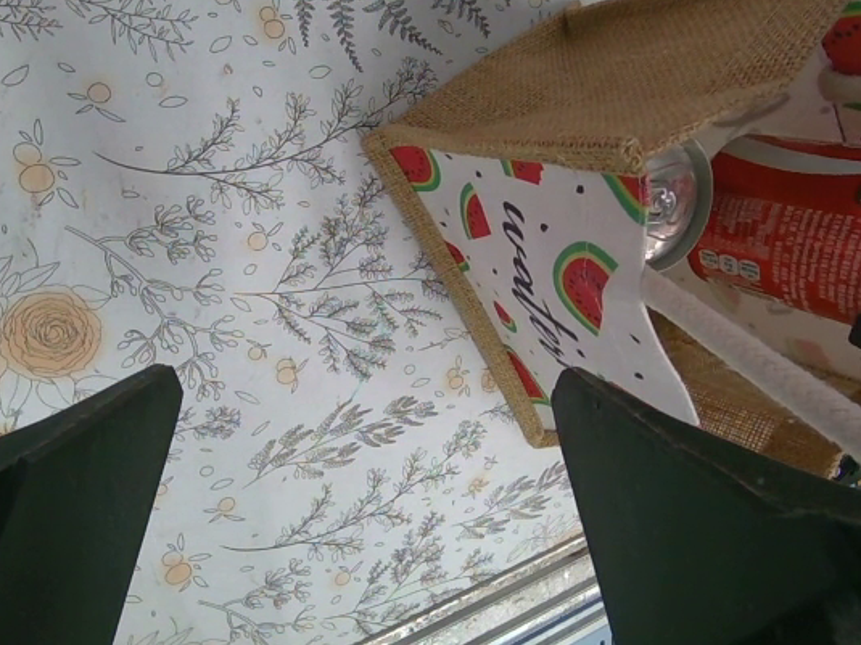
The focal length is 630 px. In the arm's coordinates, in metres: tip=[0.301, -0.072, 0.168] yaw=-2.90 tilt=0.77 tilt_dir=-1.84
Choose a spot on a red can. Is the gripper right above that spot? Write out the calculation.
Red can: pixel (795, 235)
Going straight down, the gripper lands at: (222, 267)
Offset right in the picture ≈ 0.184 m
Offset up in the picture ≈ 0.021 m
Picture right, in the arm's axes = (cos(yaw), sin(yaw)) = (cos(-2.90), sin(-2.90)) = (-0.971, -0.239)
Picture up, in the arm's axes = (-sin(yaw), cos(yaw)) = (0.239, -0.971)
Move = offset right × picture right + offset up × picture up = 0.184 × (-0.971, -0.239) + 0.021 × (0.239, -0.971) = (-0.174, -0.064) m
Target = tip + move = (0.301, -0.072) + (-0.174, -0.064) = (0.127, -0.136) m
Distance to move = √((-0.174)² + (-0.064)²) = 0.185 m
Lined up (within 0.02 m)? 0.185 ≥ 0.02, so no
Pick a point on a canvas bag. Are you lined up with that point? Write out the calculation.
Canvas bag: pixel (626, 78)
Going straight down, the gripper lands at: (222, 267)
Offset right in the picture ≈ 0.145 m
Offset up in the picture ≈ 0.081 m
Picture right, in the arm's axes = (cos(yaw), sin(yaw)) = (cos(-2.90), sin(-2.90)) = (-0.971, -0.239)
Picture up, in the arm's axes = (-sin(yaw), cos(yaw)) = (0.239, -0.971)
Move = offset right × picture right + offset up × picture up = 0.145 × (-0.971, -0.239) + 0.081 × (0.239, -0.971) = (-0.121, -0.113) m
Target = tip + move = (0.301, -0.072) + (-0.121, -0.113) = (0.180, -0.185) m
Distance to move = √((-0.121)² + (-0.113)²) = 0.166 m
Lined up (within 0.02 m)? 0.166 ≥ 0.02, so no
